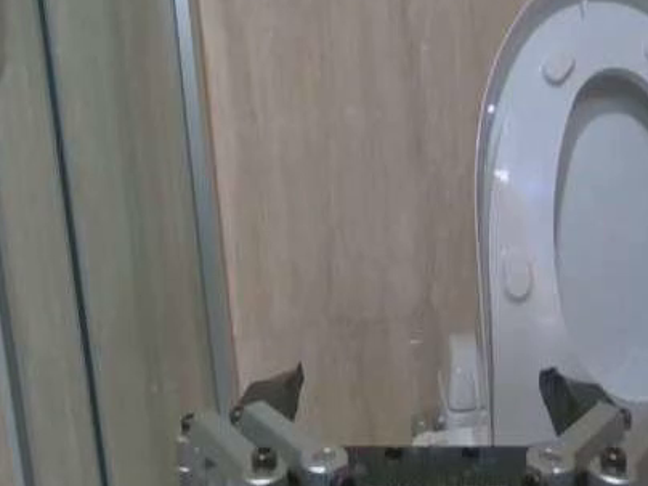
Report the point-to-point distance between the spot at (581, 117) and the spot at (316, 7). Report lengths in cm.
46.8
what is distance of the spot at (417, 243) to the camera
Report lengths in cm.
91.8
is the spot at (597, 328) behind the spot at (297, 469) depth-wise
yes
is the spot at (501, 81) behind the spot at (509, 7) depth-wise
no
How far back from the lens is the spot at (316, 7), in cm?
88.6
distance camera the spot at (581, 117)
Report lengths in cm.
61.6
